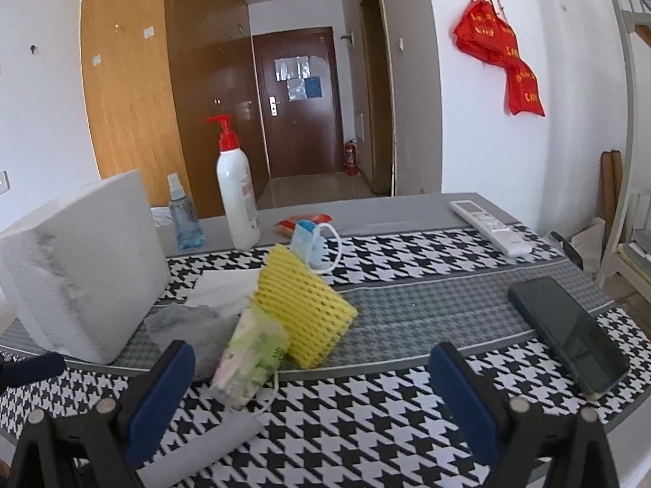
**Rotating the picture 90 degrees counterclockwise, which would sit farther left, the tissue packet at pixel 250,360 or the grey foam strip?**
The tissue packet

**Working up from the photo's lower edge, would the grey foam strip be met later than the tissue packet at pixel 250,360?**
No

